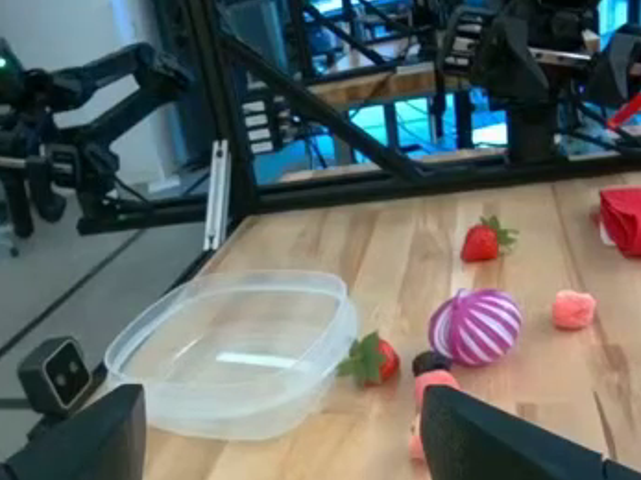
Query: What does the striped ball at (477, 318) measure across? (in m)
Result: I'd estimate 0.057 metres.
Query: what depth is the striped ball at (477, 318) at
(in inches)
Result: It's 15.3 inches away.
